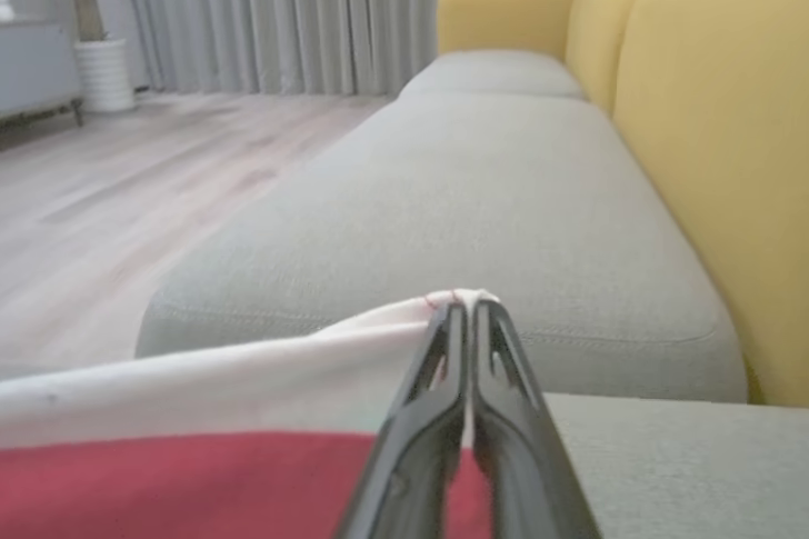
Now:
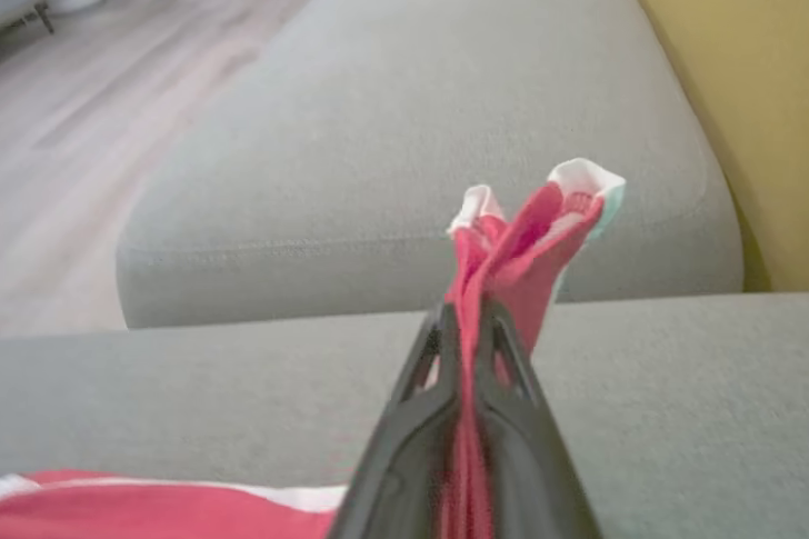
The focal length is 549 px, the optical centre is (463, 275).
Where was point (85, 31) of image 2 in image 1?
[113, 130]
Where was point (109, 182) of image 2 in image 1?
[110, 263]
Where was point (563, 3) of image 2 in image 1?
[580, 160]
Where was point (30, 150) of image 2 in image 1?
[36, 223]
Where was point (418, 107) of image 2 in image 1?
[456, 219]
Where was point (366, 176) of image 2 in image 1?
[408, 267]
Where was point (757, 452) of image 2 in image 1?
[803, 523]
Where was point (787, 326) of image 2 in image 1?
out of view
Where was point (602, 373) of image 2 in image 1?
[650, 447]
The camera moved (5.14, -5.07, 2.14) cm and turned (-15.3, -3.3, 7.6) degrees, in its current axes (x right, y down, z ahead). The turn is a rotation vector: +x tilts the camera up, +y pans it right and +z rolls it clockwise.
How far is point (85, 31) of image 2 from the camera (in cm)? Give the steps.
In image 1: (113, 130)
Lens distortion: too large to triangulate
Depth by eye ≈ 236.4 cm
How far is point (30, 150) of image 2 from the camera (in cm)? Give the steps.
In image 1: (36, 223)
Lens distortion: too large to triangulate
Depth by eye ≈ 149.8 cm
